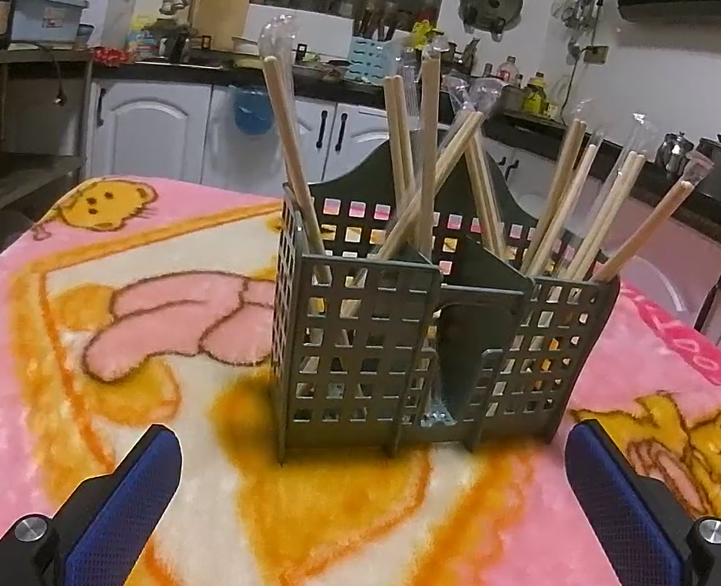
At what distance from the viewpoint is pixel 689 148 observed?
0.98 metres

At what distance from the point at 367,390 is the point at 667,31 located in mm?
1700

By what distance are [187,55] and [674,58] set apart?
1.82 meters

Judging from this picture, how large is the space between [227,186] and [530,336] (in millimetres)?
1443

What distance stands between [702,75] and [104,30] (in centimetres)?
209.6

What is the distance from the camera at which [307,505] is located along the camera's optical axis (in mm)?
201

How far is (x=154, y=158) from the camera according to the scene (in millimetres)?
1436

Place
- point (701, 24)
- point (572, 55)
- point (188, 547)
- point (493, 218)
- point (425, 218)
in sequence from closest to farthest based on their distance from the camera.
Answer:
point (188, 547)
point (425, 218)
point (493, 218)
point (701, 24)
point (572, 55)

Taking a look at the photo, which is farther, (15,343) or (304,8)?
(304,8)

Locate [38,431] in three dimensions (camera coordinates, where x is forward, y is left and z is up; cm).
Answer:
(19.6, 16.6, -7.0)

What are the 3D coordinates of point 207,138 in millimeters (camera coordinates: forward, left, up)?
(1440, 501, 505)

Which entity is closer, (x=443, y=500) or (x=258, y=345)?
(x=443, y=500)

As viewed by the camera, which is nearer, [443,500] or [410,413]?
[443,500]

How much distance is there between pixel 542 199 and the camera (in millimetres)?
1024

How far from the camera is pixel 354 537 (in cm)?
18.9

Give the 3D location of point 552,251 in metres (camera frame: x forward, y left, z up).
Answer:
(0.280, -0.120, 0.026)

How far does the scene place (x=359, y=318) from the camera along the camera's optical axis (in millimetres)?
206

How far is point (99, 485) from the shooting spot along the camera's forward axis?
0.08 meters

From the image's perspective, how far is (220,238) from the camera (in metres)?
0.48

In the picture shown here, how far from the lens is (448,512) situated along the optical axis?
0.694 ft

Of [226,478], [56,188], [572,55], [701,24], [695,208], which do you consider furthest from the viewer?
[572,55]

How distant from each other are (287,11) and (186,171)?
2.952ft

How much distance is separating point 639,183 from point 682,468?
0.57 meters
